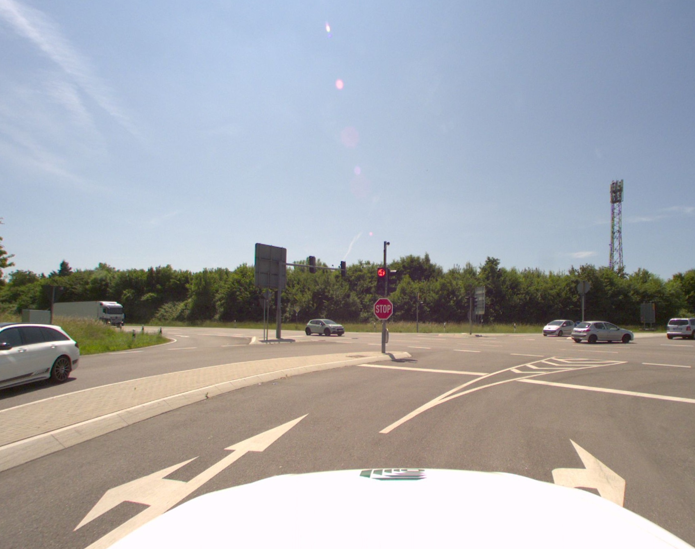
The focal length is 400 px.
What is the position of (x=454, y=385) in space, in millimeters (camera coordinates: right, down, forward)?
(2521, 2549, 8851)

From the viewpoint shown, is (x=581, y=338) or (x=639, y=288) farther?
(x=639, y=288)

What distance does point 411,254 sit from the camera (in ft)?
228

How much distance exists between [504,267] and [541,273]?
8761 millimetres

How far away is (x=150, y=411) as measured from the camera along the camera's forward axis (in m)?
6.44

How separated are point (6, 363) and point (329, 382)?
6479mm

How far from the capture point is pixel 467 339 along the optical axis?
95.2 ft

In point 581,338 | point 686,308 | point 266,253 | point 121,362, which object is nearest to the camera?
point 121,362

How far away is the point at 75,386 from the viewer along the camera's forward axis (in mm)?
9767

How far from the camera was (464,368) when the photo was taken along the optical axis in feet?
40.6

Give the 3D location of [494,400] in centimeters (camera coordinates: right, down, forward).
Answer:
(280, 236, 709)

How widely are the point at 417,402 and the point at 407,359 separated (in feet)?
26.8

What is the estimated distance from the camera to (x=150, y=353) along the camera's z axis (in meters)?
18.7

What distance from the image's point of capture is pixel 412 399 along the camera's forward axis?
7242mm

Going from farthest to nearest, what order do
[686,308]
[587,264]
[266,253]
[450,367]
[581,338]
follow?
1. [686,308]
2. [587,264]
3. [266,253]
4. [581,338]
5. [450,367]

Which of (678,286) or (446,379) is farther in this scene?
(678,286)

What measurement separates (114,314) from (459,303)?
5237 cm

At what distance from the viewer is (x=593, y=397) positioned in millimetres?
7348

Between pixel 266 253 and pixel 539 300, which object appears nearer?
pixel 266 253

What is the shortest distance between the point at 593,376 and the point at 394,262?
5986cm

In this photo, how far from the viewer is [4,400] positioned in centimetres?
818

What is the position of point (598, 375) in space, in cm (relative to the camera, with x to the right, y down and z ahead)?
(733, 285, 1064)

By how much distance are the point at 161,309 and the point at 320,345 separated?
66.2 m
